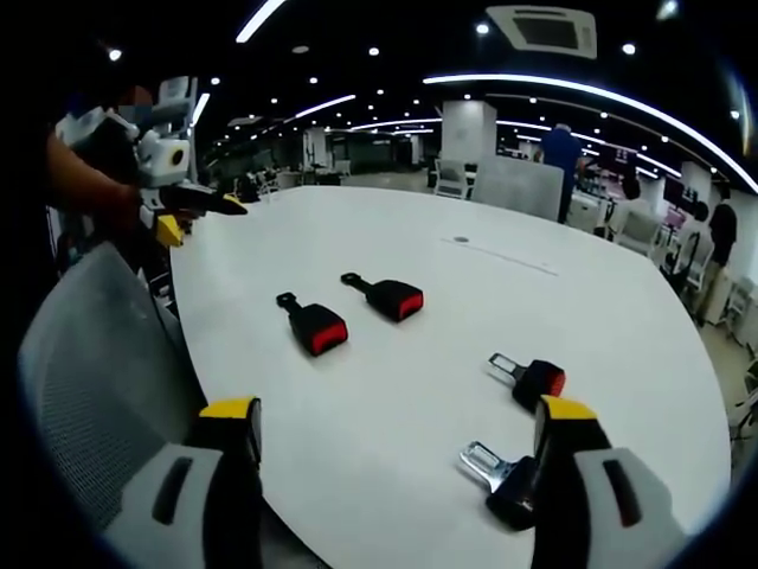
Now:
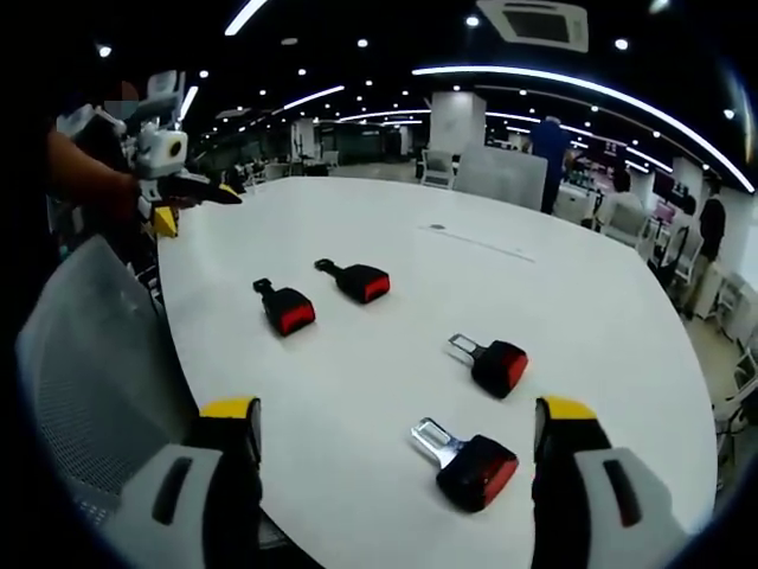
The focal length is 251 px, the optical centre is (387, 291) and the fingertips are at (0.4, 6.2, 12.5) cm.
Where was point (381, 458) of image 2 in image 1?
[429, 484]
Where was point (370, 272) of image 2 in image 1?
[402, 288]
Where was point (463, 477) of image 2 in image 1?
[515, 498]
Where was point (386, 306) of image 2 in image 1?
[420, 324]
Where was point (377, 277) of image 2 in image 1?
[411, 294]
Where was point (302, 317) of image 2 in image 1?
[335, 336]
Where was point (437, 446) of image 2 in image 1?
[486, 469]
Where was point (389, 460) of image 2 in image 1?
[434, 485]
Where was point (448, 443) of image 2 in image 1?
[497, 466]
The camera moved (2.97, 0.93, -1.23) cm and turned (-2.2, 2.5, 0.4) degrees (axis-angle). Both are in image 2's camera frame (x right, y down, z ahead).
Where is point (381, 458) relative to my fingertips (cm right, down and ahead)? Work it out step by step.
Same point in image 1: (429, 484)
Lens distortion: too large to triangulate
Estimated depth ≈ 16.3 cm
Right of the camera ≈ -0.4 cm
Down from the camera ≈ 12.9 cm
From the fingertips = (right, down, depth) - fingertips = (-0.4, 12.9, 16.3) - (0.4, 6.2, 12.5) = (-0.8, 6.7, 3.8) cm
Between the fingers? no
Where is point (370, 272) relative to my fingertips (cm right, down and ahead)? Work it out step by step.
Same point in image 1: (402, 288)
Lens distortion: small
Without the rotation = (402, 288) rotated by (2.2, -2.5, -0.4) degrees = (391, 278)
Shift in x = 391 - 370 = 21 px
Pixels from centre = 391 - 387 = 4 px
Depth = (focal length × move right - pixels from centre × move ahead) / shift = (251 × 2.97 - 4 × (-1.23)) / 21 = (745.47 - (-4.92)) / 21 = 750.39 / 21 = 35.7 cm
Right of the camera = (x - centre x) × depth / focal length = (370 - 387) × 35.7 / 251 = -2.4 cm
Down from the camera = (y - centre y) × depth / focal length = (272 - 291) × 35.7 / 251 = -2.7 cm
From the fingertips = (right, down, depth) - fingertips = (-2.4, -2.7, 35.7) - (0.4, 6.2, 12.5) = (-2.8, -8.9, 23.2) cm
Between the fingers? no
